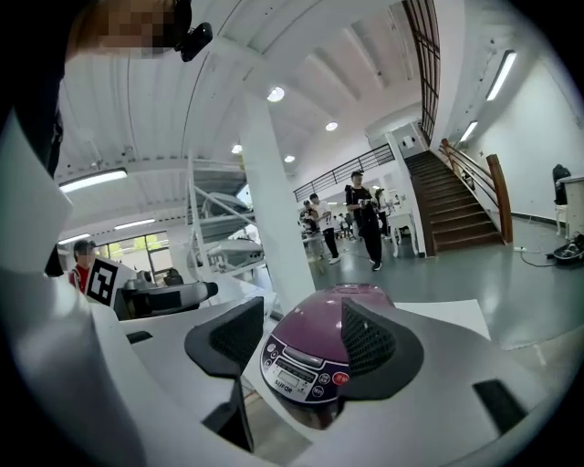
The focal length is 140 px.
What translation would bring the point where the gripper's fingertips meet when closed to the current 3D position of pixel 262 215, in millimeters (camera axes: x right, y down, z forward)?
(-266, -181, 897)

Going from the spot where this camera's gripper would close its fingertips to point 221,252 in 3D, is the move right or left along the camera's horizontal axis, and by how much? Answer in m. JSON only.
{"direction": "left", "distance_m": 0.579}

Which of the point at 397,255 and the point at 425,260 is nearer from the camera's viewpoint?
the point at 425,260

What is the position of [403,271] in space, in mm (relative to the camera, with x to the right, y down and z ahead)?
(1527, 564, 1686)

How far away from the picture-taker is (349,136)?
5.748 meters

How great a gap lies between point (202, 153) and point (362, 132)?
6765mm

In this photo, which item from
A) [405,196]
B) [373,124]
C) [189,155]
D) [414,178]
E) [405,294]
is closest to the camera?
[189,155]

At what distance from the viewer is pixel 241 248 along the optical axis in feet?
3.417

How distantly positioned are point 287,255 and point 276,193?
0.483 m

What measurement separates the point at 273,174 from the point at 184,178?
2.653 m

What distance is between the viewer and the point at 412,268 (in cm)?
163.1

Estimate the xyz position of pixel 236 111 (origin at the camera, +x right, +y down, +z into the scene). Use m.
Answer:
(-0.632, -1.234, 1.062)

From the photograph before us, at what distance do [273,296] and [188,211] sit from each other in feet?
4.999

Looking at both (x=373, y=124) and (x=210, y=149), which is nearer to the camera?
(x=210, y=149)

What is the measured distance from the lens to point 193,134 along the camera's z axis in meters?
1.425

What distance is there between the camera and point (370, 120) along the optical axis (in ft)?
16.203

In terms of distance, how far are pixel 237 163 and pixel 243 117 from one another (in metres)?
0.470

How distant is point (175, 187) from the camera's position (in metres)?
2.487

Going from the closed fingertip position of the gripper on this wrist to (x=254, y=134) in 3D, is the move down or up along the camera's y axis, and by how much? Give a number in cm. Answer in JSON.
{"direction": "up", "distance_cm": 87.1}

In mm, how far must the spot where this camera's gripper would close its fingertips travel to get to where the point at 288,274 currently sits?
943

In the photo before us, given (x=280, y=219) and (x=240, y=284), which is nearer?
(x=280, y=219)

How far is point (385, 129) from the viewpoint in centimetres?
487.2

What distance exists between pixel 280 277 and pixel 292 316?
0.724 m

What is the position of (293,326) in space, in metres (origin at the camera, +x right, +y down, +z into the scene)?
(-0.012, 0.200, 0.258)

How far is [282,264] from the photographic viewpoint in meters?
0.992

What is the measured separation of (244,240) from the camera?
1.117 metres

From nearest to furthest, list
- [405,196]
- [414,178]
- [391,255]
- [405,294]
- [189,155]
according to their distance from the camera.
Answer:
[189,155] < [405,294] < [414,178] < [405,196] < [391,255]
